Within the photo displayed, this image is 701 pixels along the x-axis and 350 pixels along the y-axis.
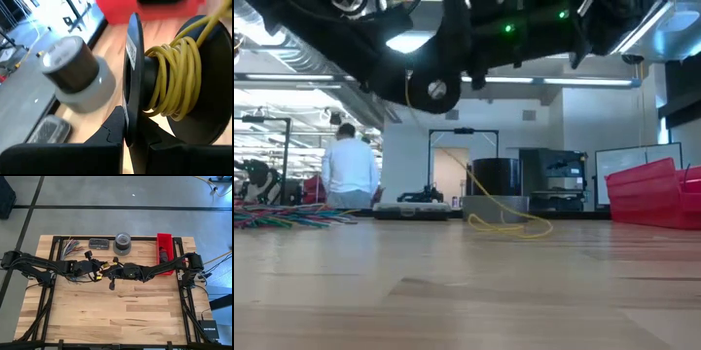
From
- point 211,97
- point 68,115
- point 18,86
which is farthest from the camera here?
point 18,86

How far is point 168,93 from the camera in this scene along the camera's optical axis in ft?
0.315

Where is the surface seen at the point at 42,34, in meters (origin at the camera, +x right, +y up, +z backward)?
(-1.543, 1.114, -3.204)

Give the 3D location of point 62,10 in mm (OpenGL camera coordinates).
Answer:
(-1206, 1710, -3425)

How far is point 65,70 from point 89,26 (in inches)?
99.72

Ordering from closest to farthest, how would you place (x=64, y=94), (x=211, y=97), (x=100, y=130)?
1. (x=100, y=130)
2. (x=211, y=97)
3. (x=64, y=94)

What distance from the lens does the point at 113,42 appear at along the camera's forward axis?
479mm

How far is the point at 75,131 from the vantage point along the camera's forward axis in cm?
32.9

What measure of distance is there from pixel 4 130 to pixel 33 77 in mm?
813

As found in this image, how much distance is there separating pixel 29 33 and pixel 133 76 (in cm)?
418.0

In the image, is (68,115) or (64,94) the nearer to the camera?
(64,94)

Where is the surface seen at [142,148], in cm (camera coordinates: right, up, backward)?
(1.1, -2.6, -6.6)

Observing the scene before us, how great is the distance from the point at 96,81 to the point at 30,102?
6.093ft

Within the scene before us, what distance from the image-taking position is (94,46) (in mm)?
506

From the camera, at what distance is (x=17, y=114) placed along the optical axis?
1.810 metres

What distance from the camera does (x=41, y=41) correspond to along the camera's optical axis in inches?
117.40

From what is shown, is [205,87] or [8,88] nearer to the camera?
[205,87]

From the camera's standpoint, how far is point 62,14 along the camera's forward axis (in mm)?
3332

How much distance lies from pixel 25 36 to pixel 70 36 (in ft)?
12.911

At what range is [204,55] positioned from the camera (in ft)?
0.316

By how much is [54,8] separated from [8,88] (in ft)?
7.225

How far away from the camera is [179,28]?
40.7 centimetres

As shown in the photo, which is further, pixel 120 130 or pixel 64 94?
pixel 64 94
